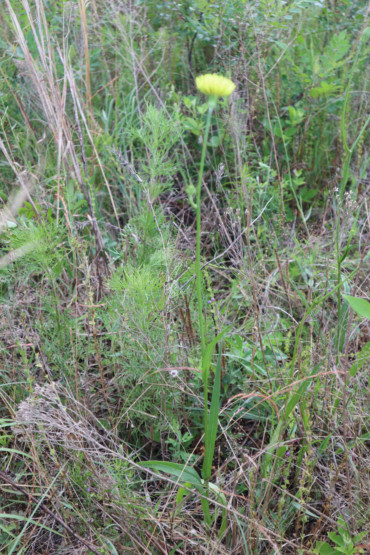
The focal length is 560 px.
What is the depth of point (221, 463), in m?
0.754
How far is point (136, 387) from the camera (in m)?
0.750
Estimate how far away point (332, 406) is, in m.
0.713
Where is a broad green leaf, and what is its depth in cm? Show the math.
Location: (213, 418)
Endpoints: (206, 479), (222, 338)
Size in the image = sqrt((222 - 206)**2 + (479 - 338)**2) = 142 px
True size ~ 15.5 cm
Distance = focal length * true size / size in the image = 560 * 15.5 / 142 = 61.1 cm
